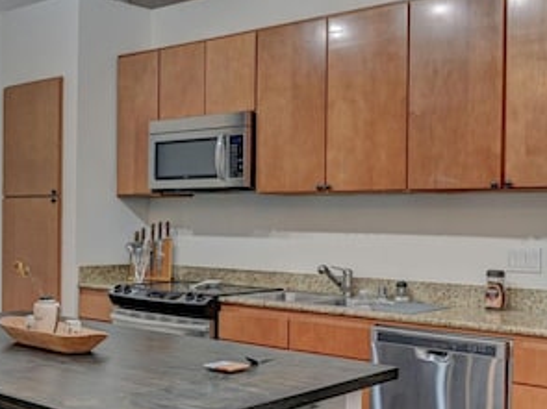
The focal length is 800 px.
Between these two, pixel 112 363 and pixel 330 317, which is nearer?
pixel 112 363

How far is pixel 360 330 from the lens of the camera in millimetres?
3481

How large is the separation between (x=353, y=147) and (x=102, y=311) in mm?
1717

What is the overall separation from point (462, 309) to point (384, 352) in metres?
0.51

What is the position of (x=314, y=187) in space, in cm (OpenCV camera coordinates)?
(20, -8, 408)

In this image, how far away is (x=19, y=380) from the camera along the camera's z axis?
1.98 m

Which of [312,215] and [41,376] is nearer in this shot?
[41,376]

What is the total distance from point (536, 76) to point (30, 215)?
2.95 m

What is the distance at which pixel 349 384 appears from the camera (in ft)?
6.93

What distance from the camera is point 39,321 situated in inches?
97.8

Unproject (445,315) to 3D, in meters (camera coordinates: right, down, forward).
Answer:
(0.71, 0.47, 3.41)

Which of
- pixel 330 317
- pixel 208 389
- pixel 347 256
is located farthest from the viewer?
pixel 347 256

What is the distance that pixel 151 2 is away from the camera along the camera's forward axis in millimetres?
5828

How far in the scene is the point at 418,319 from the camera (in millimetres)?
3350

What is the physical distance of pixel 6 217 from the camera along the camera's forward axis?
491 cm

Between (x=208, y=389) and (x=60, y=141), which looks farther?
(x=60, y=141)

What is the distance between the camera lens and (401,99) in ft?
12.4

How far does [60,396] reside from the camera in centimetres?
181

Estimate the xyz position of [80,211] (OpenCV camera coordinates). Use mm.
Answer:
(-1141, 44, 4617)

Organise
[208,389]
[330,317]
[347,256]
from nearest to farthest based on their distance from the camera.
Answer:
1. [208,389]
2. [330,317]
3. [347,256]

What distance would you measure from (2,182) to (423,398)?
301cm

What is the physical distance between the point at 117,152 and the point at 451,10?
2188 millimetres

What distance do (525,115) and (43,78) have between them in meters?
2.77
